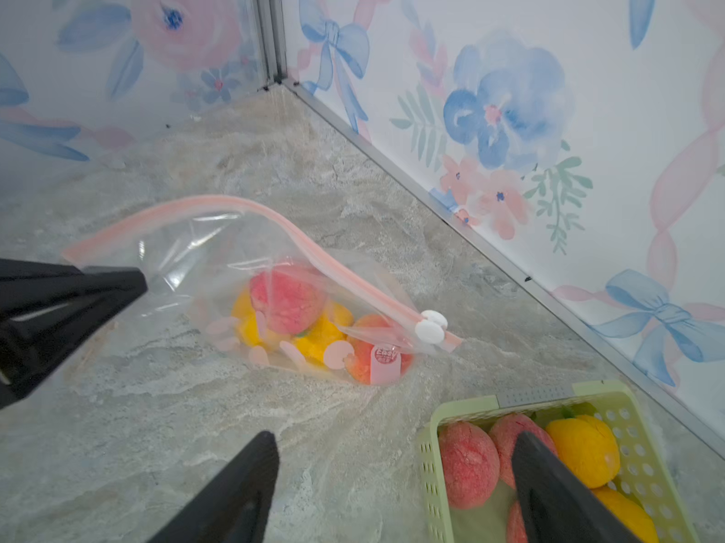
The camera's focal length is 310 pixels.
The gripper's remaining advance to be level with the rosy pink peach near (x=288, y=299) is 14.4 cm.
Measured sideways from the fingers, the position of the rosy pink peach near (x=288, y=299) is 8.8 cm to the left.
